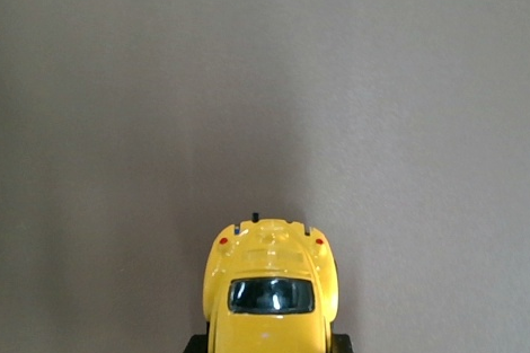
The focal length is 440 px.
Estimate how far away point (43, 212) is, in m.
0.181
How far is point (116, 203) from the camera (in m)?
0.182
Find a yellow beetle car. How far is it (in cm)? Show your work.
Location: (272, 278)
Edges: (209, 336), (330, 336)
Size in pixels = 330 - 209 = 121 px
Physical size ~ 3.8 cm
Depth = focal length * physical size / size in pixels = 440 * 3.8 / 121 = 13.8 cm
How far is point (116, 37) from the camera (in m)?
0.176
